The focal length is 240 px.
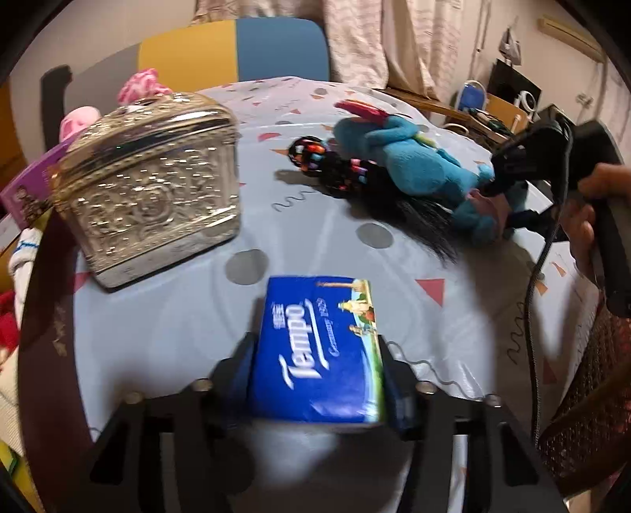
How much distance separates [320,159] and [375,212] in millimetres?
70

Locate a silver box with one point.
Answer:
(150, 190)

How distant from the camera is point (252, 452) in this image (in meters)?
0.09

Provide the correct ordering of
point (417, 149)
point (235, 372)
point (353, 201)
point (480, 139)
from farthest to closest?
point (480, 139) > point (353, 201) > point (417, 149) > point (235, 372)

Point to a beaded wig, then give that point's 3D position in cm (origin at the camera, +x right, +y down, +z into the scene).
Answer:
[355,186], at (3.9, -8.2, 20.8)

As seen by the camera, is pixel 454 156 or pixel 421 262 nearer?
pixel 421 262

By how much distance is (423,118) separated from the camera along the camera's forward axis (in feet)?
1.88

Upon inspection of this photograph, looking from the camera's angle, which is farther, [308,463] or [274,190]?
[274,190]

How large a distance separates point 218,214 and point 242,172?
0.389 ft

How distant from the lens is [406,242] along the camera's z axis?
0.18 meters

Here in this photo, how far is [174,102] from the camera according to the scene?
0.11 meters

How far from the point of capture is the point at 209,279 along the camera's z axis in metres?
0.15

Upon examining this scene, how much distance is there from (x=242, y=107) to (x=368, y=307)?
1.793 feet

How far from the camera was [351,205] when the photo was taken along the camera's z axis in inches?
8.38

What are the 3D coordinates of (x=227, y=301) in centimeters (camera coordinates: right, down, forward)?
(-5.1, 1.6, 13.9)

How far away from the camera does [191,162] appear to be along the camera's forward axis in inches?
4.45

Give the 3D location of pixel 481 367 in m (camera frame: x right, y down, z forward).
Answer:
(0.106, 0.058, 0.117)

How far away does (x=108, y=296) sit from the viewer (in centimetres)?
13.0

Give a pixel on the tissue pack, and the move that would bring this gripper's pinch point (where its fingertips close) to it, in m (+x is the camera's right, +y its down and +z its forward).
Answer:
(320, 347), offset (0.003, -0.006, -0.038)

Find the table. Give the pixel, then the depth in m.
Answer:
[166, 316], 0.128 m

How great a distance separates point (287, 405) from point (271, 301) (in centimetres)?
4.8
